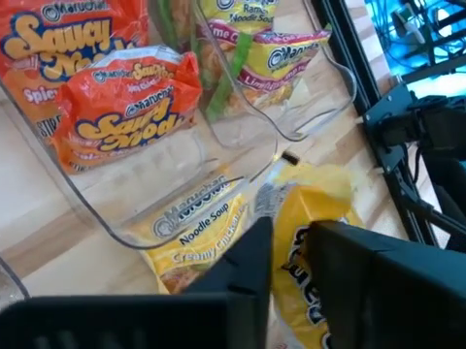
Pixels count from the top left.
- After trading the spots of the yellow packet near [306, 193] and the orange packet near [40, 38], which way would the orange packet near [40, 38] have moved in the picture, right or left?
(A) right
(B) left
- A
- Is the yellow packet near [306, 193]'s pixel x-coordinate greater than half the image width?
(A) no
(B) yes
- B
- Would it be a mistake to describe the red-orange packet near [128, 98] as being to the right of the orange packet near [40, 38] in this photo?
(A) no
(B) yes
- A
